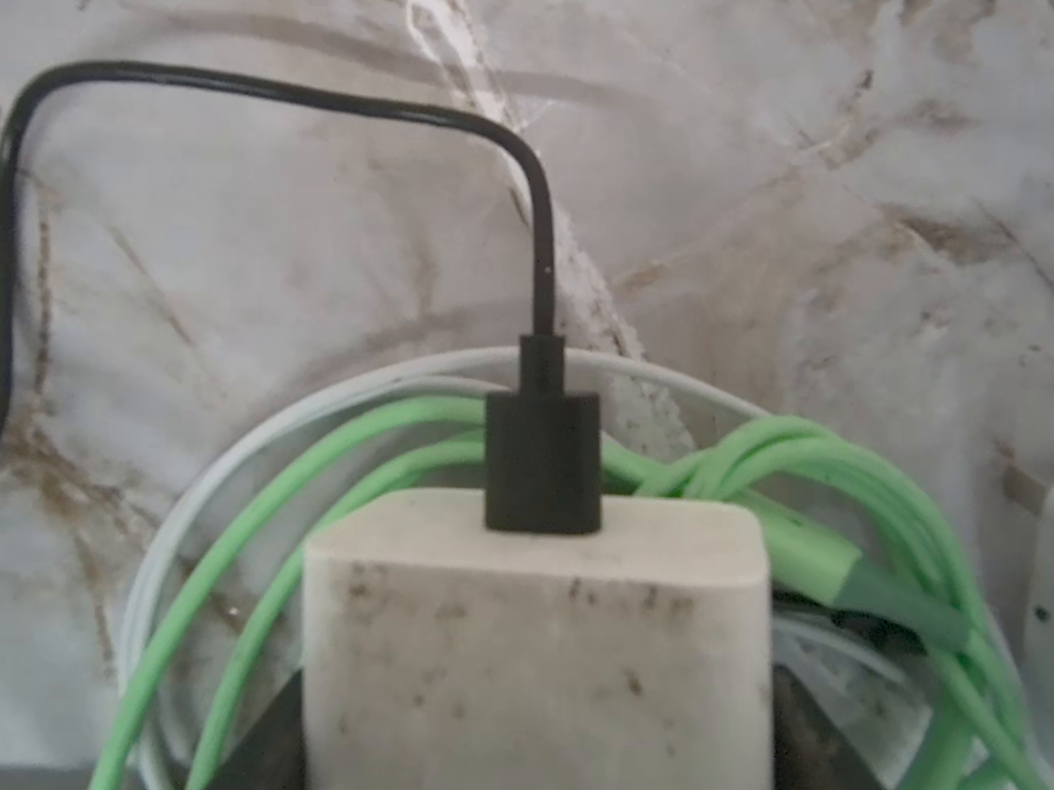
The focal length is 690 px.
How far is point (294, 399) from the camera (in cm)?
11.5
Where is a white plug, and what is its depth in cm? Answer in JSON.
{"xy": [532, 657], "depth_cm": 7.1}
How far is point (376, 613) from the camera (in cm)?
7.5
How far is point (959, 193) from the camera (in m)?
0.131
